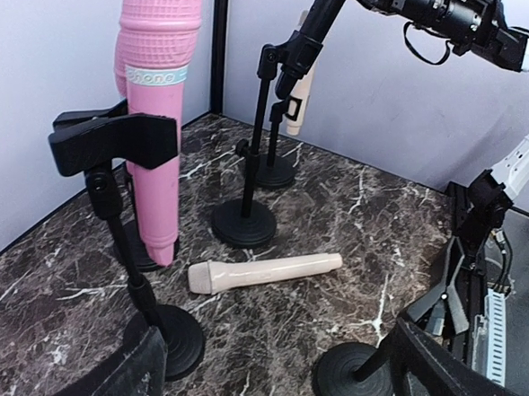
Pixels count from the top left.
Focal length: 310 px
**Question:** In the wrist view, how should the gripper be shifted to sit in line with the black microphone at column 305, row 43 (cm)? Digits only. Count right and down as positive.
**Answer:** (3.9, -10.0)

**Question:** How much lateral travel brings the tool tip in line with the pale microphone at column 211, row 277 (cm)? Digits only. Positive means right.
**Answer:** -8.4

**Question:** I want to know the distance between the gripper fingertips and the black stand pole at column 243, row 223. (Unit: cm) Digits only.
**Answer:** 43.5

**Question:** Along the approach direction, how far must the gripper still advance to reach the pale microphone at column 211, row 277 (cm)? Digits only.
**Answer:** 24.6

